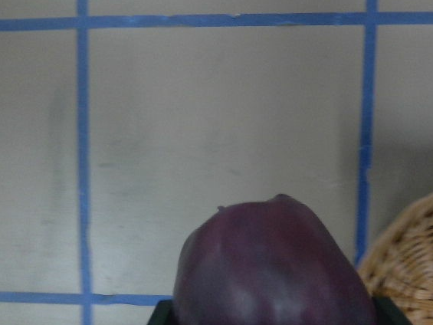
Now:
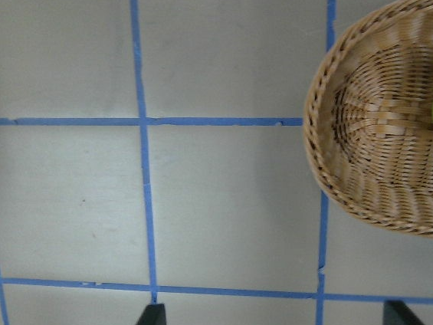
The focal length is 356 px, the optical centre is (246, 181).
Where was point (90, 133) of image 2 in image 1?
[6, 311]
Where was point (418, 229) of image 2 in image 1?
out of view
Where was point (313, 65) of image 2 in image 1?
[338, 228]
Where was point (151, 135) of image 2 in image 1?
[97, 316]
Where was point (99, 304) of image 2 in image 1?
out of view
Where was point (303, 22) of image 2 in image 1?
[323, 170]
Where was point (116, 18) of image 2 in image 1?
[51, 153]
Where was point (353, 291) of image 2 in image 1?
out of view
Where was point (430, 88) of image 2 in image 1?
out of view
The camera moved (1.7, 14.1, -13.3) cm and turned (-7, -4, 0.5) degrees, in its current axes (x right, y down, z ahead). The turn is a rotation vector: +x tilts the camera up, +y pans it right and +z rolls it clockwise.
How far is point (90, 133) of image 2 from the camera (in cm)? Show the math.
Match in image 1: (6, 311)
Lens distortion: small
Corrected for the turn = (6, 311) rotated by (7, 4, -0.5) degrees = (49, 261)
Parallax in y = 261 − 133 = 128 px
Pixels from centre = 261 − 181 = 80 px
Depth = (focal length × move down − pixels from centre × move ahead) / parallax = (356 × 14.1 − 80 × (-13.3)) / 128 = (5019.6 − (-1064)) / 128 = 6083.6 / 128 = 47.5 cm
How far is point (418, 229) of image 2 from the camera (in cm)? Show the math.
Match in image 1: out of view, so can't triangulate
Estimated depth ≈ 39.4 cm
